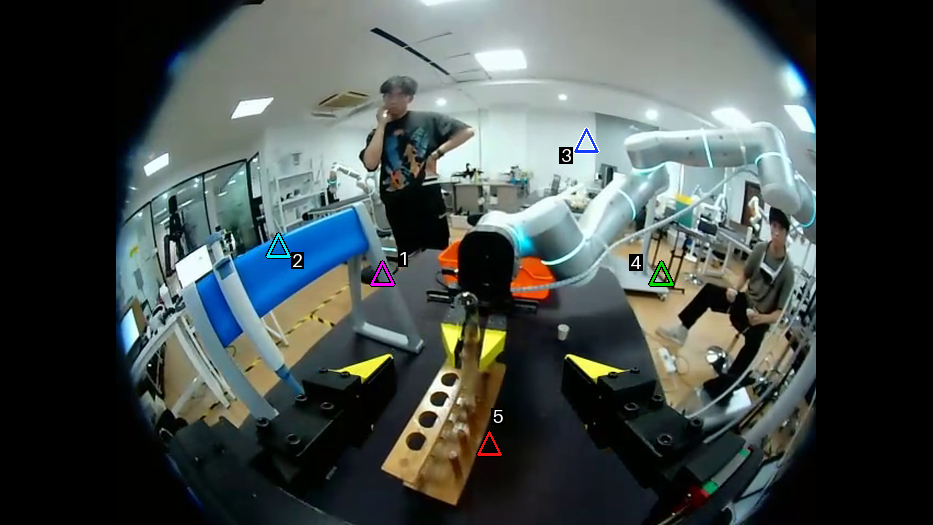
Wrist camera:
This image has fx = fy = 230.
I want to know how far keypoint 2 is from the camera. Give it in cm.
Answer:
19.2
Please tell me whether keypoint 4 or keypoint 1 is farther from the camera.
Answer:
keypoint 4
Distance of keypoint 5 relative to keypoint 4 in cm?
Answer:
311.7
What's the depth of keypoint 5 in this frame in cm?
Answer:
24.8
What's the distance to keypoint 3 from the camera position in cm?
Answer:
413.7
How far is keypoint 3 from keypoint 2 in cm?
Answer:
559.0
